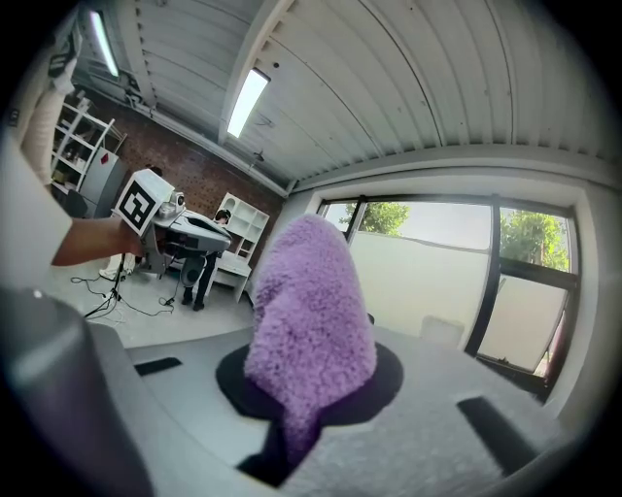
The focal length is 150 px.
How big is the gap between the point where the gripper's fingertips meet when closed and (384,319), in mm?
1648

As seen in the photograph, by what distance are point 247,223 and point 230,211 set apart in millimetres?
441

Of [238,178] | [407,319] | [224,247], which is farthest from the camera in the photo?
[238,178]

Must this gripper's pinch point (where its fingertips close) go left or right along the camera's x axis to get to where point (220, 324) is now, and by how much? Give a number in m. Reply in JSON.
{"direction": "left", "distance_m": 1.332}

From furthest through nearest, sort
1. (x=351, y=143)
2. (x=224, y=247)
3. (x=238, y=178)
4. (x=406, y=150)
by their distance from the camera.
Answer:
(x=238, y=178) > (x=351, y=143) > (x=406, y=150) > (x=224, y=247)

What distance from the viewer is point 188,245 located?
187mm

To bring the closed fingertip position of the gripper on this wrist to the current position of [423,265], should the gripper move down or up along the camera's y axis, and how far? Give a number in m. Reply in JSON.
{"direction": "down", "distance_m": 0.160}

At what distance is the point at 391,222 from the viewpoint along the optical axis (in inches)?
69.33

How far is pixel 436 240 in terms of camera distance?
1.267 meters

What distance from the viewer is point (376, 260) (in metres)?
1.701

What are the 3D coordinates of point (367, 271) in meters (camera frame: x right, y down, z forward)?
(0.681, 0.332, 1.737)

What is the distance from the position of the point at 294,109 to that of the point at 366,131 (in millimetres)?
902

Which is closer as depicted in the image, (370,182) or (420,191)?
(420,191)

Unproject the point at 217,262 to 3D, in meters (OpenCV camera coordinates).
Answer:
(-1.726, 0.327, 2.376)

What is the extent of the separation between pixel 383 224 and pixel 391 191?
0.459 meters

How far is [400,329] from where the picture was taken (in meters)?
1.204

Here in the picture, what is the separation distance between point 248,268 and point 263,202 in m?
1.606

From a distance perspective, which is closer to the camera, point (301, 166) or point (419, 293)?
point (419, 293)

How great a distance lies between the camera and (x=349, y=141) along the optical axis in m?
1.630

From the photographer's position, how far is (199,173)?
7.909ft

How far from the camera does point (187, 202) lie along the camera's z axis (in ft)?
7.736

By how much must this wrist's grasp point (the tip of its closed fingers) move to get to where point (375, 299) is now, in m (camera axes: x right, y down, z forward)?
(0.717, 0.569, 1.425)

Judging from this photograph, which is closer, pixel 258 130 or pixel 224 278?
pixel 258 130

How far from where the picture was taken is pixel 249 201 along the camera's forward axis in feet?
10.365

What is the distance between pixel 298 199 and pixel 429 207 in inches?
97.57

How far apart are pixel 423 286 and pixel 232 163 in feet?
12.537

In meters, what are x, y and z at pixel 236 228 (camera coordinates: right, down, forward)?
(-1.595, -0.335, 2.872)
